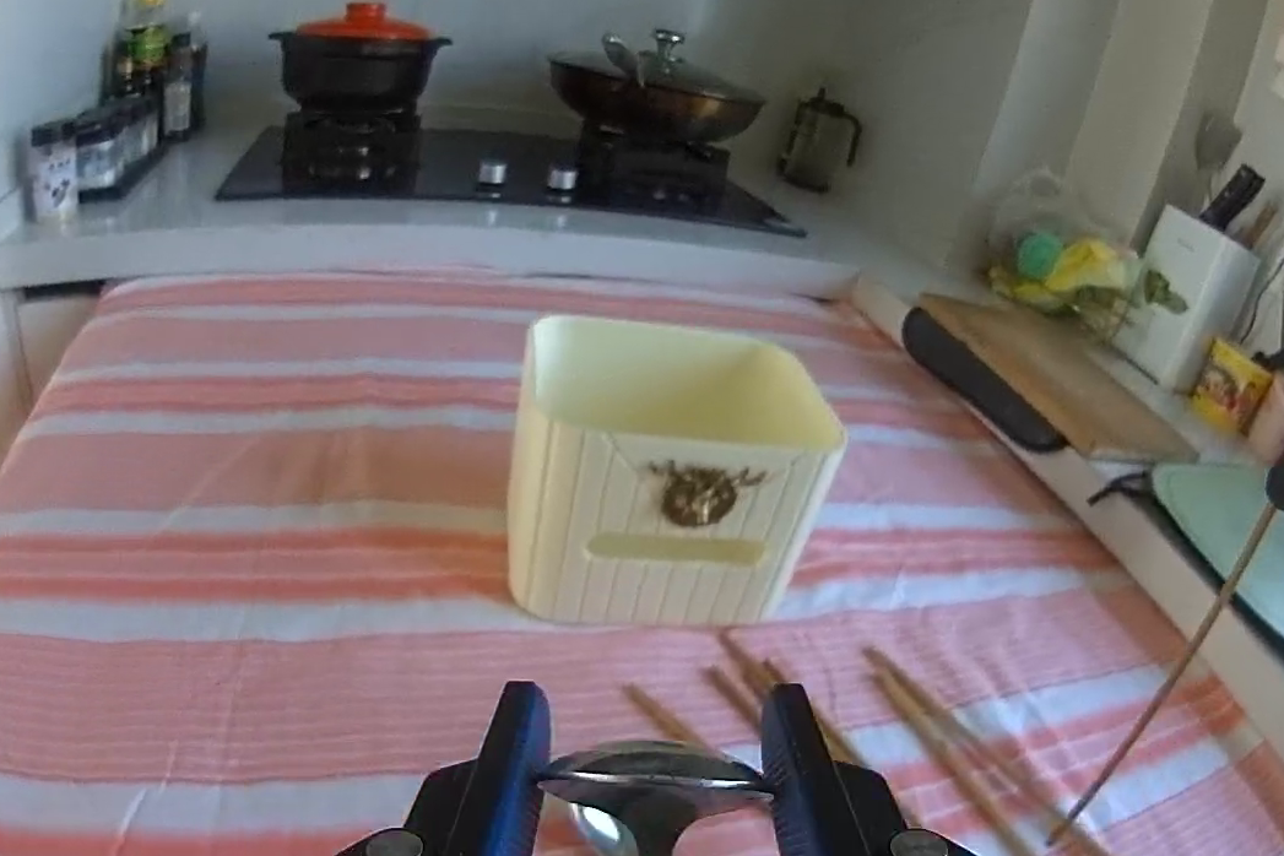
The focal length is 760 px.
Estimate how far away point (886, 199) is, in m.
1.172
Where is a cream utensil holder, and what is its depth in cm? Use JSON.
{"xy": [672, 456], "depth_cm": 35.2}
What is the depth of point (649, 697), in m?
0.381
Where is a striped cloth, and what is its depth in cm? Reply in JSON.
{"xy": [223, 617], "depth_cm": 35.4}
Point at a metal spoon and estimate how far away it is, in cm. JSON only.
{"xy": [605, 849], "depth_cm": 30.8}
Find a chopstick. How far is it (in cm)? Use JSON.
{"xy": [959, 732], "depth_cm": 40.3}
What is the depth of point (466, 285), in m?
0.732
